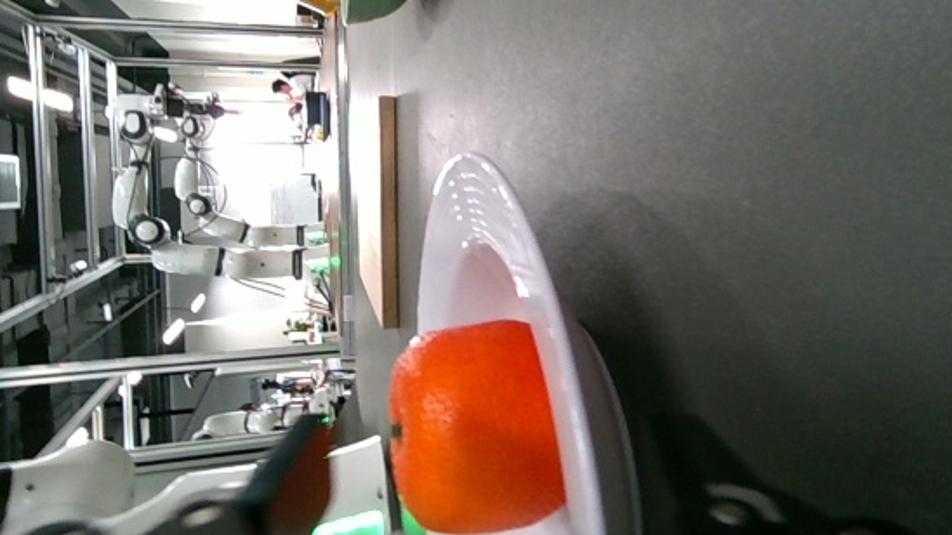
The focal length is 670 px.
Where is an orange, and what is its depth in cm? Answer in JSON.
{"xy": [473, 435], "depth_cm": 18.5}
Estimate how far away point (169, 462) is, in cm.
128.2
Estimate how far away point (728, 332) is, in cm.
14.6
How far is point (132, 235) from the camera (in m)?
2.387
